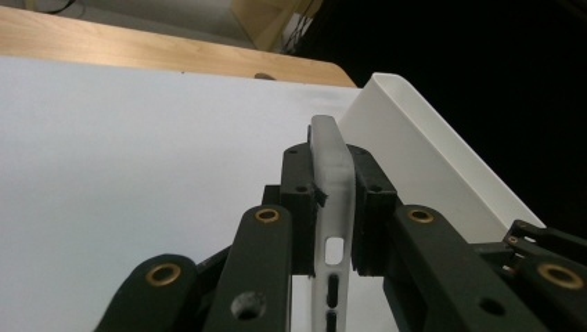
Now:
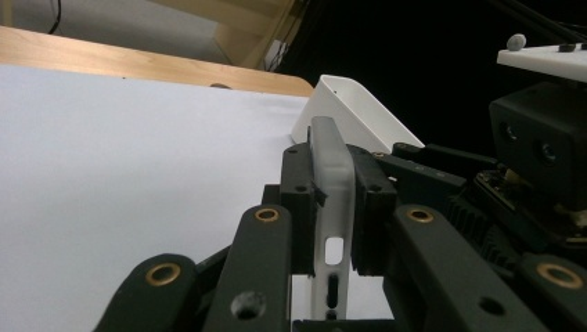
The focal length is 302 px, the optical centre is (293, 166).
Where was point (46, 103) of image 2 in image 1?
[122, 101]
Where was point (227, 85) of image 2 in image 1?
[271, 74]
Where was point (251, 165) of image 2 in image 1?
hidden
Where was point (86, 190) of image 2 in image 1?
[170, 191]
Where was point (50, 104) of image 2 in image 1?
[125, 102]
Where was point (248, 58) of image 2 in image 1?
[265, 32]
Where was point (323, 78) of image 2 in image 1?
[374, 75]
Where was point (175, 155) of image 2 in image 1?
[238, 153]
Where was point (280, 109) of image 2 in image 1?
[323, 102]
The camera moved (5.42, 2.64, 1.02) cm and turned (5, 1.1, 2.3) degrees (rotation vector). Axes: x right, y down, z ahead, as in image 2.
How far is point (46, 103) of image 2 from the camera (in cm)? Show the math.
Same point in image 1: (122, 101)
Lens distortion: small
Corrected for the turn = (122, 101) rotated by (-5, -1.1, -2.3) degrees = (115, 135)
Disparity in x = 115 - 46 = 69 px
Pixels from centre = 115 - 293 = -178 px
Depth = (focal length * move right - pixels from centre * move ahead) / disparity = (302 * 5.42 - (-178) * 1.02) / 69 = (1636.84 - (-181.56)) / 69 = 1818.4 / 69 = 26.4 cm
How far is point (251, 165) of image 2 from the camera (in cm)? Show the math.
Same point in image 1: hidden, so can't triangulate
Depth ≈ 33.9 cm
